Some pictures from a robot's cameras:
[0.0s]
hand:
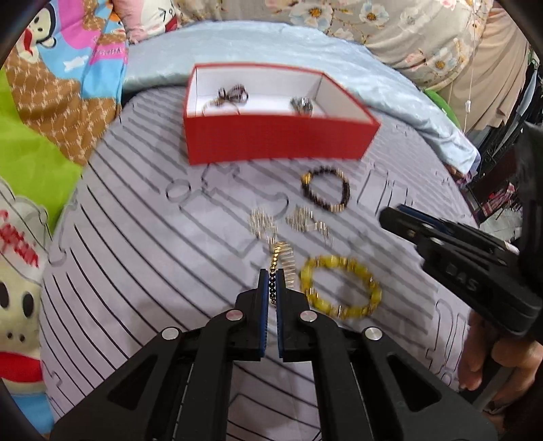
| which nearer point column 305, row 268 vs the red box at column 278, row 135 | point column 305, row 268 |
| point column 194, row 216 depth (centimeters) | 18 |
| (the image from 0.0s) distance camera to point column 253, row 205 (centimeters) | 20 |
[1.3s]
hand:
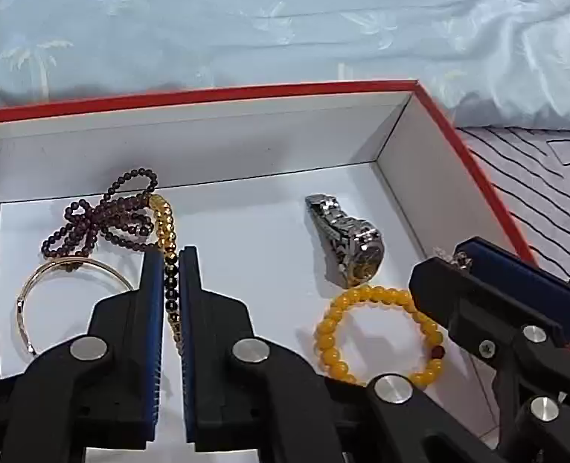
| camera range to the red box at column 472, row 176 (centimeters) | 21 |
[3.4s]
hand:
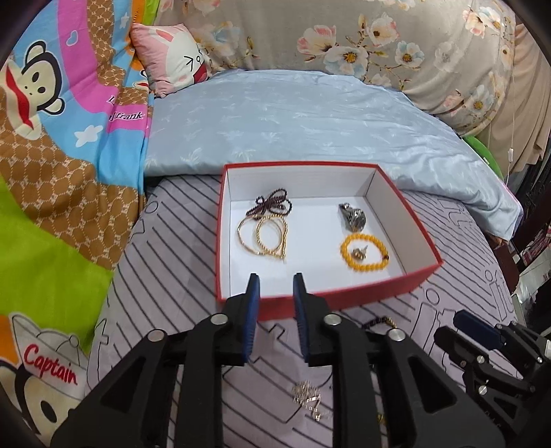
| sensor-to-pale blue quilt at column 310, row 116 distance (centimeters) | 47 |
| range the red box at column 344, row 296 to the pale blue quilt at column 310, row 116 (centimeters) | 44 |
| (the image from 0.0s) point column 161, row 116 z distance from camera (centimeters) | 25 |
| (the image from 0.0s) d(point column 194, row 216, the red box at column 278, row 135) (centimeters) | 12 |
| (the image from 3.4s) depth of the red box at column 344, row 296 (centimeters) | 17 |
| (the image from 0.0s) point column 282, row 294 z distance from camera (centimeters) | 9 |
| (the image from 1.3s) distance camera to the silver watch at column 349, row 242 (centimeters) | 22 |
